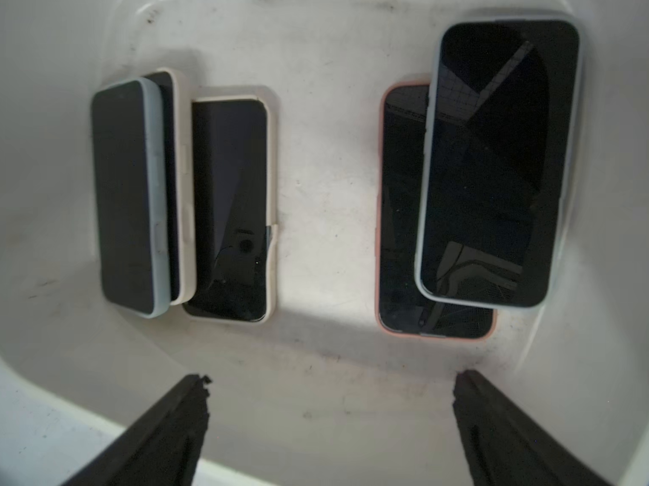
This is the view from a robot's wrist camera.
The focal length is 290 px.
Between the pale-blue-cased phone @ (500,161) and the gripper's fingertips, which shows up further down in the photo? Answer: the gripper's fingertips
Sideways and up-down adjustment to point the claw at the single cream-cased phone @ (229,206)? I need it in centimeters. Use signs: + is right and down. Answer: -7.0, -1.1
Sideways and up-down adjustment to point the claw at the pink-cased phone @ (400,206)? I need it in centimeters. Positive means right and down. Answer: +4.4, -1.8
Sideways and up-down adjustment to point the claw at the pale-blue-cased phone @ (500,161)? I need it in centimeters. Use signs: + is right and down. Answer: +9.6, -4.6
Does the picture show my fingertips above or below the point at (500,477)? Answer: above
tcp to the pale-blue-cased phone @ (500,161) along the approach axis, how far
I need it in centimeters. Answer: 9.8
